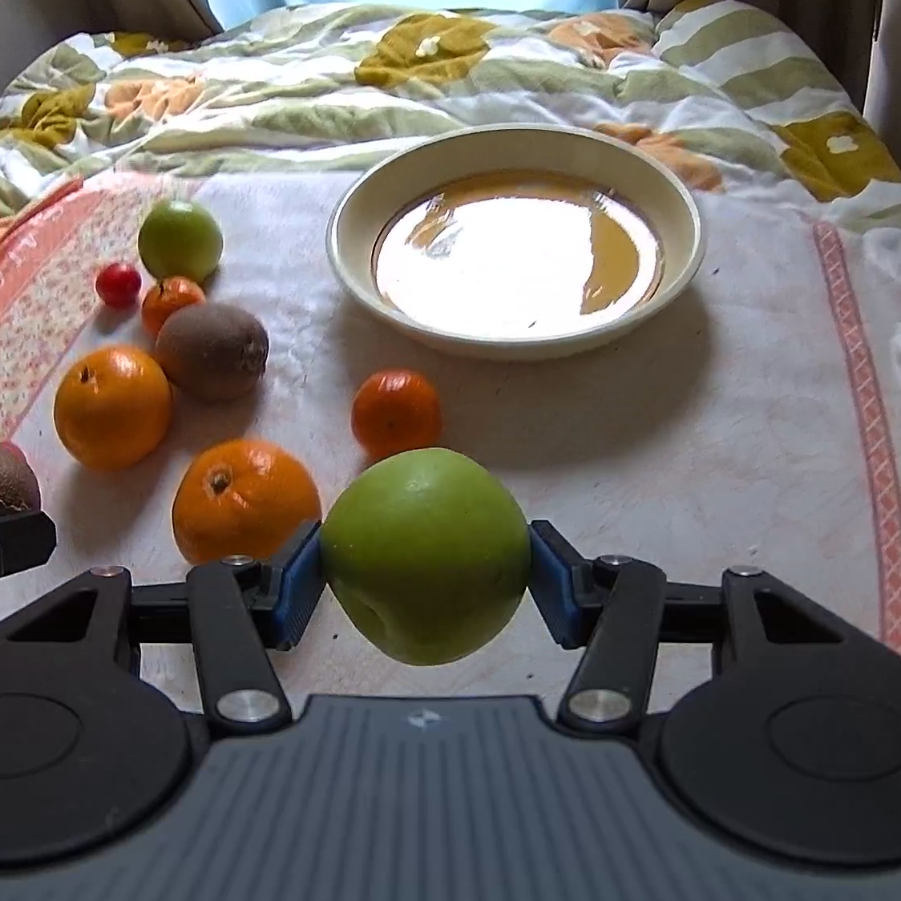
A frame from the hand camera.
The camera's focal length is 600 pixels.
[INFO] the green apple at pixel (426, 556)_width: 45 millimeters
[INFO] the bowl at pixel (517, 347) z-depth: 240 millimeters
